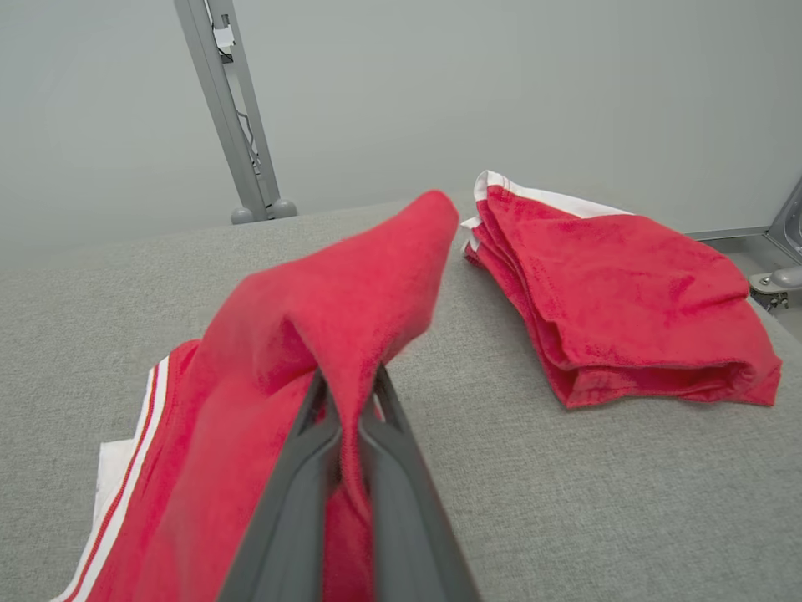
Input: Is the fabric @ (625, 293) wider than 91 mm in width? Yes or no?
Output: yes
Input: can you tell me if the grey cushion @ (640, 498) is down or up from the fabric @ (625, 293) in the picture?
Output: down
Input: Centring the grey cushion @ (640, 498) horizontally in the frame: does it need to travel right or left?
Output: left
